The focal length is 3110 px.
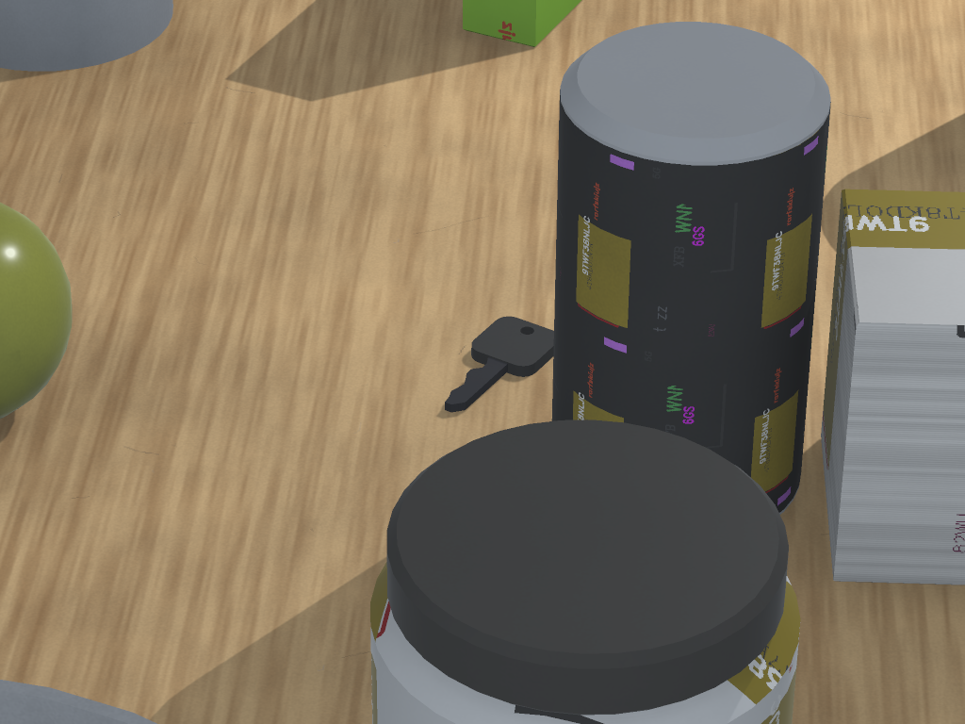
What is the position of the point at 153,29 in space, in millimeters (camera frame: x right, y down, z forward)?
(-108, -109, 1022)

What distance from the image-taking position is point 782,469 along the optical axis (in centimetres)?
79.9

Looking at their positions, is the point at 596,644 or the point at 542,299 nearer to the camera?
the point at 596,644

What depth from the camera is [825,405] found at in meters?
0.83

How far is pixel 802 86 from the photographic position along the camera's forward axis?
75.4 centimetres

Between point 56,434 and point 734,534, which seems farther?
point 56,434

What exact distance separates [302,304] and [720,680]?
329 mm

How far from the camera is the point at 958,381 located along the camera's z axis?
0.75m

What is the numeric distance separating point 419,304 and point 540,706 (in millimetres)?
323

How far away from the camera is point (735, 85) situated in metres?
0.76

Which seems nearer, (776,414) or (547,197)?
(776,414)

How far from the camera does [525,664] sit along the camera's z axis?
1.903ft

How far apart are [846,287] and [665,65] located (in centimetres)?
7.2

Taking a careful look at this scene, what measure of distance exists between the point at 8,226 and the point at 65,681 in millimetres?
133

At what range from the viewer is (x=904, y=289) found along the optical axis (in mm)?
759

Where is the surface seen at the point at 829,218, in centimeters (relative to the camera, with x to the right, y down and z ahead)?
(10.4, -4.3, 93.6)

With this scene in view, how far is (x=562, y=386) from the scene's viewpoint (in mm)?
796
